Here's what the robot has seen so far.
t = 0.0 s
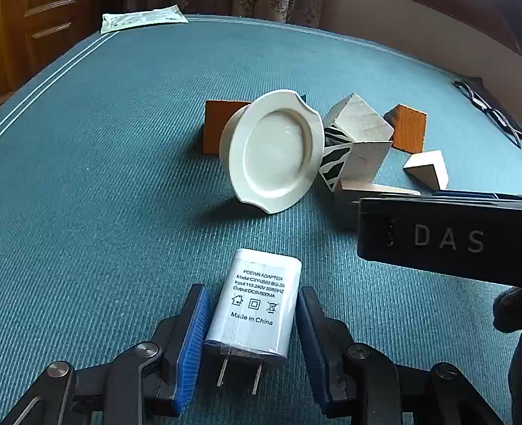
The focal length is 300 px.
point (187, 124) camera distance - 21.3 cm
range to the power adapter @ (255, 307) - 10.5 cm
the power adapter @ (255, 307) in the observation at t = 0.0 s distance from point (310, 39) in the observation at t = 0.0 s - 44.8 cm
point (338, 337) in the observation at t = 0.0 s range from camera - 8.5 cm
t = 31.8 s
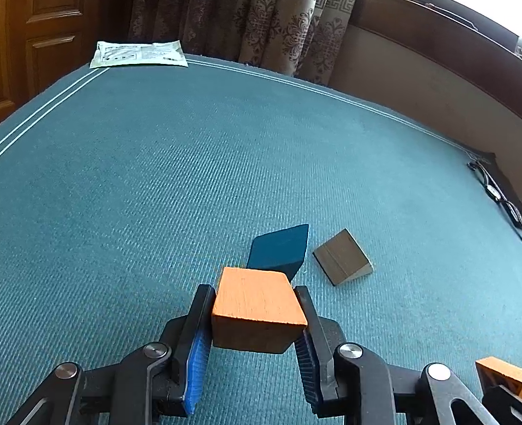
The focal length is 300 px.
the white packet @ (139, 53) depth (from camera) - 38.2 cm
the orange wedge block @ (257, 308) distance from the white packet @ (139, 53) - 43.5 cm
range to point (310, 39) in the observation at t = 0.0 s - 41.7 cm
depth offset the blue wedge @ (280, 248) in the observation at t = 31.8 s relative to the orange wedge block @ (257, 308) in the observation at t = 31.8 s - 7.5 cm
